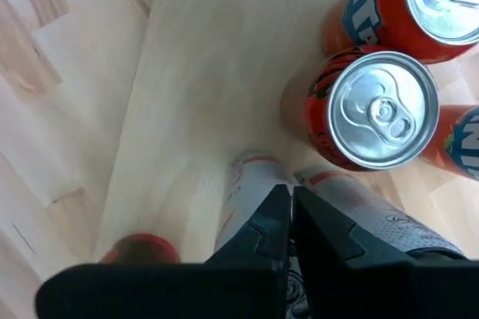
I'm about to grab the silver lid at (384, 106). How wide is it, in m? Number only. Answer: 0.053
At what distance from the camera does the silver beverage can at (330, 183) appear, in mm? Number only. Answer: 207
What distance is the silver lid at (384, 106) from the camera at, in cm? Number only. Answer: 13.8
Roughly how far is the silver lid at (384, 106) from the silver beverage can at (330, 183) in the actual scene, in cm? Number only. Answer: 8.2
